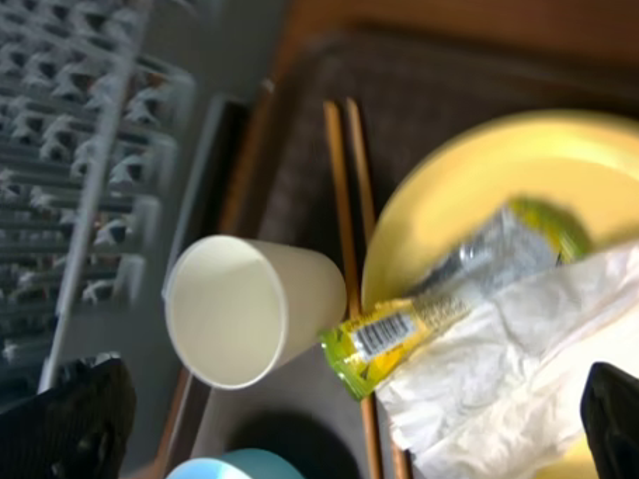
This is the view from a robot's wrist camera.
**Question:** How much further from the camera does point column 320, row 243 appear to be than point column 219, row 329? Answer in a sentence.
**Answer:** Point column 320, row 243 is farther by 0.041 metres.

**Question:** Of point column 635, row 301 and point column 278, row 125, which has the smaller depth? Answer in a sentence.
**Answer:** Point column 635, row 301 is in front.

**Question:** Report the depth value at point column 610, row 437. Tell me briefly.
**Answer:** 0.079 metres.

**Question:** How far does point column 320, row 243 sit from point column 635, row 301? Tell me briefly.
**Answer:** Roughly 0.175 metres in a straight line.

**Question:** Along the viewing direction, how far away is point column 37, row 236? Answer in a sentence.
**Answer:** Point column 37, row 236 sits about 0.430 metres away.

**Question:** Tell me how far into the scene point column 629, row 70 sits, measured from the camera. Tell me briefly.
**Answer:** About 0.205 metres.

